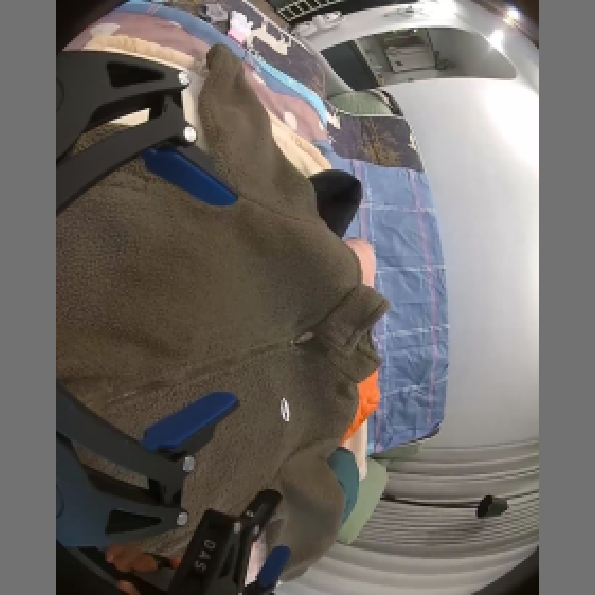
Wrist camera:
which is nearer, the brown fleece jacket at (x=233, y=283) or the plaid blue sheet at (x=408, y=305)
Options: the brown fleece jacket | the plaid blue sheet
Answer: the brown fleece jacket
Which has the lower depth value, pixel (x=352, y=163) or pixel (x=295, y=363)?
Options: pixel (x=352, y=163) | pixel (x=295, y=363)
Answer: pixel (x=295, y=363)
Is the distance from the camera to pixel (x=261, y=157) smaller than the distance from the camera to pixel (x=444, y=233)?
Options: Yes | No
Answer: Yes
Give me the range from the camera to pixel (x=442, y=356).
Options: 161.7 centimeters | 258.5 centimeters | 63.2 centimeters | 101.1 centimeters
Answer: 101.1 centimeters
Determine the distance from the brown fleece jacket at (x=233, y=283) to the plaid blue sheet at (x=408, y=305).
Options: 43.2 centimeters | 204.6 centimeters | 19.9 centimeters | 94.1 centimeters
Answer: 94.1 centimeters
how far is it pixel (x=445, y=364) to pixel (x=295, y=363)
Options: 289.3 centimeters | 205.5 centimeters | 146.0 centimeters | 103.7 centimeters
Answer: 103.7 centimeters
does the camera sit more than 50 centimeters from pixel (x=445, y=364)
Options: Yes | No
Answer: Yes
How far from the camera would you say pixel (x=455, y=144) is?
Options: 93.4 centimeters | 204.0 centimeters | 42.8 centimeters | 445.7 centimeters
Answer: 93.4 centimeters
